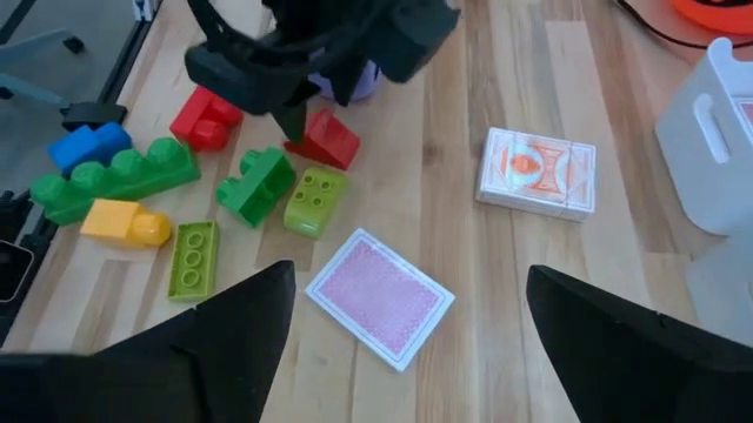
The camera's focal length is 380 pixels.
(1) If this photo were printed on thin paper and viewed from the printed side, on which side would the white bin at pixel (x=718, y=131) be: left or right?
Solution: right
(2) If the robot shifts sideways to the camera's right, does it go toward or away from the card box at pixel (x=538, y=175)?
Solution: toward
